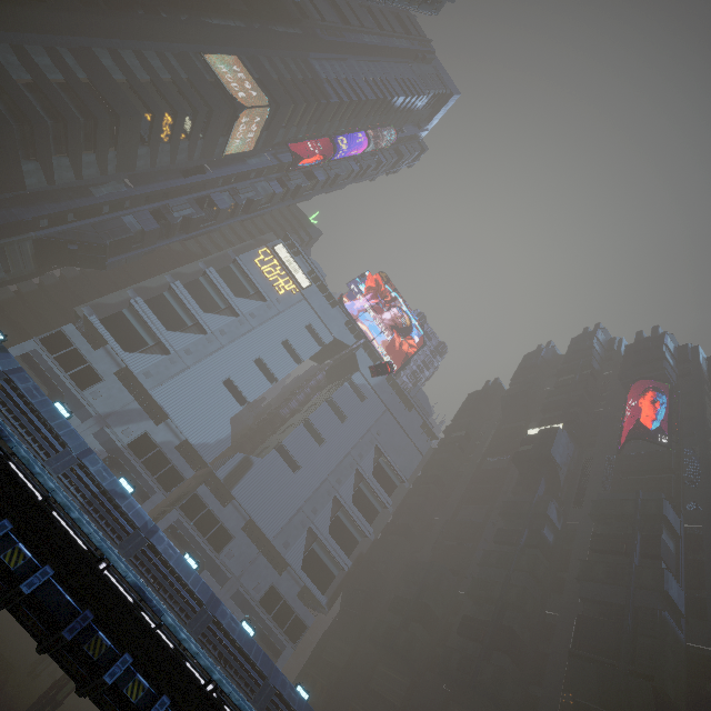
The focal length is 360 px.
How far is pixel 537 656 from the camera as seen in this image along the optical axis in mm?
35281

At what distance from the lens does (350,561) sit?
53688 mm

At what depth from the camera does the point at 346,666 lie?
4791 cm

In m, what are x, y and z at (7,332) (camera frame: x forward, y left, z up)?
(51.19, 50.15, 3.28)

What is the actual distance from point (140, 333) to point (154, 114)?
2648 centimetres

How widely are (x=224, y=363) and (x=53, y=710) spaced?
3666 centimetres

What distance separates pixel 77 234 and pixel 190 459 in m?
31.4

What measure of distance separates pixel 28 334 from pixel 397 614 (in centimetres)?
6661

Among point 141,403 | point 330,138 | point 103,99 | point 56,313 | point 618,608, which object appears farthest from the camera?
point 330,138

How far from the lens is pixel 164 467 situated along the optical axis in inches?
1750

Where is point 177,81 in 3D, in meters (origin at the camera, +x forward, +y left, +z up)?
(43.94, 22.04, 33.85)

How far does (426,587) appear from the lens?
47219 millimetres

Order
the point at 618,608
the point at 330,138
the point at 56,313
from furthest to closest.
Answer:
1. the point at 330,138
2. the point at 56,313
3. the point at 618,608

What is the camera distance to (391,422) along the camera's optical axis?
67125 mm

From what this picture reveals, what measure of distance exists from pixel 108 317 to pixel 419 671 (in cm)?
5779

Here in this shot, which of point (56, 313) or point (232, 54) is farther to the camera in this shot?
point (56, 313)

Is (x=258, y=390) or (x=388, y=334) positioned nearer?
(x=258, y=390)

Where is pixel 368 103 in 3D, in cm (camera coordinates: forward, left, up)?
(7006, -252, 4959)

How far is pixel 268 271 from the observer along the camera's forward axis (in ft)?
206

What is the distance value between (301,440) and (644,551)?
139ft

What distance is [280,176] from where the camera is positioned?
6512 cm

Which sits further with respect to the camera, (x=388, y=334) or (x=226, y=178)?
(x=388, y=334)

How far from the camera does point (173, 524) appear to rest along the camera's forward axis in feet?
141
